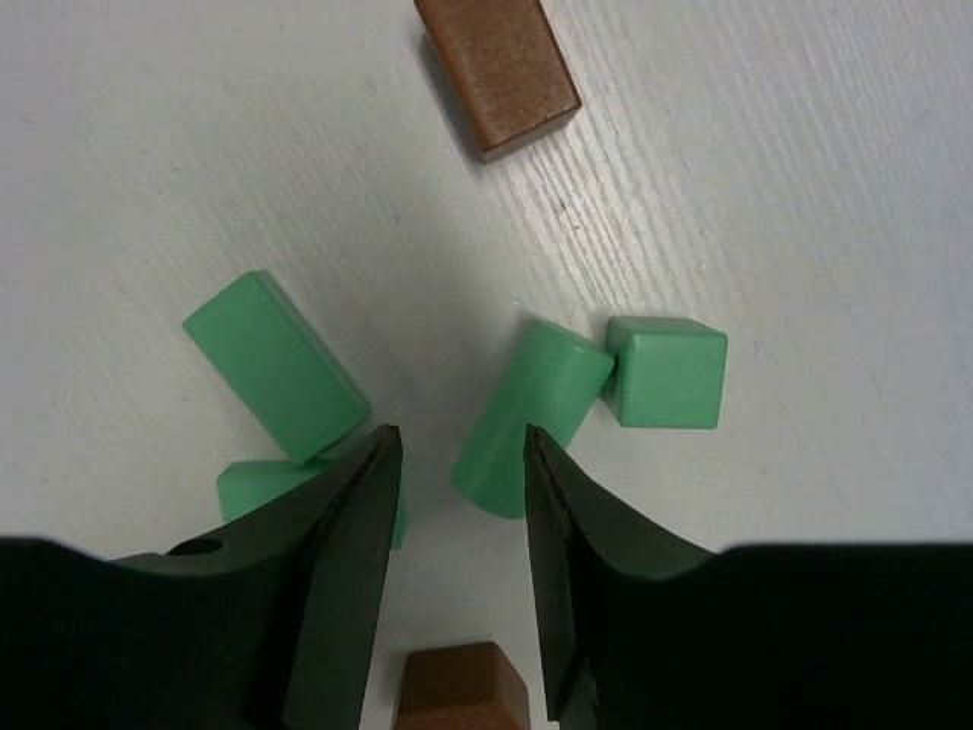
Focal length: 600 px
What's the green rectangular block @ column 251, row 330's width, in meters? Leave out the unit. 0.031
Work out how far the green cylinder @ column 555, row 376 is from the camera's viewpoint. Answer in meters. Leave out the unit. 0.177
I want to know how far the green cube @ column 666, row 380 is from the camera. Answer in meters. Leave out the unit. 0.174
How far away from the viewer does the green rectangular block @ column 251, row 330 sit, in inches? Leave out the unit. 7.3
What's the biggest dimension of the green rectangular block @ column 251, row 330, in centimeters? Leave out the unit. 5.9
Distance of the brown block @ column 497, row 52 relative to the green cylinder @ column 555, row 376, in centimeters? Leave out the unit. 8.9
